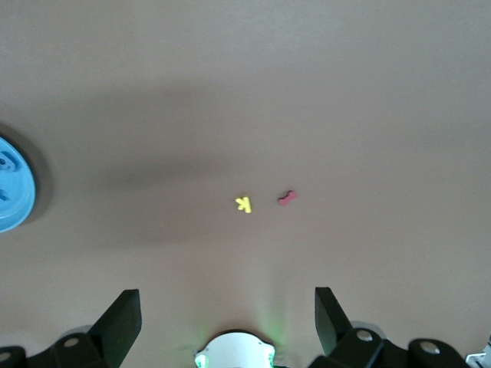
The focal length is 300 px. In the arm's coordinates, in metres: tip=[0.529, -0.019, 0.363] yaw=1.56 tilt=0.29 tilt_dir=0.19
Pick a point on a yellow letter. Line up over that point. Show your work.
Yellow letter: pixel (243, 204)
Going straight down, the gripper lands at: (225, 135)
Error right in the image ≈ 0.029 m
Error up in the image ≈ -0.132 m
Image right, in the arm's axes = (cos(yaw), sin(yaw)) = (cos(1.56), sin(1.56)) = (0.011, 1.000)
Image up, in the arm's axes = (-sin(yaw), cos(yaw)) = (-1.000, 0.011)
Move = error right × image right + error up × image up = 0.029 × (0.011, 1.000) + (-0.132) × (-1.000, 0.011) = (0.132, 0.028) m
Goal = tip + move = (0.529, -0.019) + (0.132, 0.028) = (0.661, 0.009) m
Distance to move = √(0.132² + 0.028²) = 0.135 m
Lined up to begin with (within 0.02 m)? 0.135 ≥ 0.02, so no
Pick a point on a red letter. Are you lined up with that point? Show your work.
Red letter: pixel (288, 198)
Going straight down, the gripper lands at: (225, 135)
Error right in the image ≈ 0.113 m
Error up in the image ≈ -0.123 m
Image right, in the arm's axes = (cos(yaw), sin(yaw)) = (cos(1.56), sin(1.56)) = (0.011, 1.000)
Image up, in the arm's axes = (-sin(yaw), cos(yaw)) = (-1.000, 0.011)
Move = error right × image right + error up × image up = 0.113 × (0.011, 1.000) + (-0.123) × (-1.000, 0.011) = (0.124, 0.112) m
Goal = tip + move = (0.529, -0.019) + (0.124, 0.112) = (0.653, 0.093) m
Distance to move = √(0.124² + 0.112²) = 0.167 m
Lined up (within 0.02 m)? 0.167 ≥ 0.02, so no
